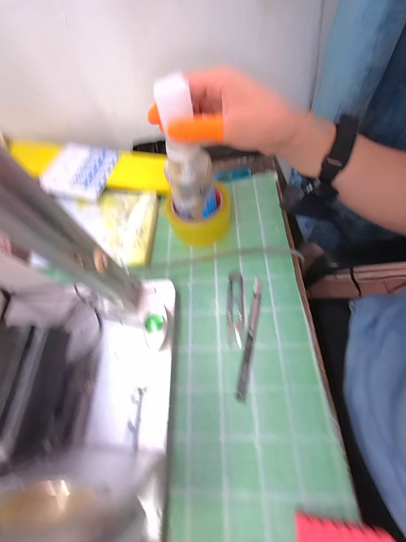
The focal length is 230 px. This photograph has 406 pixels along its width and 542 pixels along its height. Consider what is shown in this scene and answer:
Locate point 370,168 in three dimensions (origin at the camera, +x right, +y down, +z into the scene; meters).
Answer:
(0.188, -0.115, 0.259)

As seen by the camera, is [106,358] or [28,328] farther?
[106,358]

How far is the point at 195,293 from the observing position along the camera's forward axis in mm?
337

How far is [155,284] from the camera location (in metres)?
0.328

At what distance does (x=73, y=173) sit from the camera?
42.6 centimetres

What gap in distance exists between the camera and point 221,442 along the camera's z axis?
0.839ft

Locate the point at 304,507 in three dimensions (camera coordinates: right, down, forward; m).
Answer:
(0.096, 0.225, 0.220)

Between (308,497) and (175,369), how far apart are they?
7.14 inches

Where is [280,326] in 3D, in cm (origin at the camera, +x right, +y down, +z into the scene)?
(10.1, 7.3, 30.1)

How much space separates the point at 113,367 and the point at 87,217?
25.3cm

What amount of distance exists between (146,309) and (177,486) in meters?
0.194

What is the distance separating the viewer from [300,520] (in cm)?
21.2

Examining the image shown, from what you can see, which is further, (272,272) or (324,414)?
(272,272)

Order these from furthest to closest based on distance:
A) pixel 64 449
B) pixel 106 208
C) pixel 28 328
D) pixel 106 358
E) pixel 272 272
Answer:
pixel 106 208, pixel 272 272, pixel 106 358, pixel 64 449, pixel 28 328

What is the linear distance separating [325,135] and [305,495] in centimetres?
35.9

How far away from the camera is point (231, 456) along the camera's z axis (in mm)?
248

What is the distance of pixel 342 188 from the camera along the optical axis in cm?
27.3

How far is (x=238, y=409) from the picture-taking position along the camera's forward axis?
267 millimetres

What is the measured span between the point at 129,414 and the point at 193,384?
0.078 m

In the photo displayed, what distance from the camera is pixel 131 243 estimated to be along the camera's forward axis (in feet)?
1.218

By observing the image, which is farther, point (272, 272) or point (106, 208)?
point (106, 208)

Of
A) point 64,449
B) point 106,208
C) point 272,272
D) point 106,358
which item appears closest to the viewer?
point 64,449

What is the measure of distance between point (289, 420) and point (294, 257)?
206 millimetres
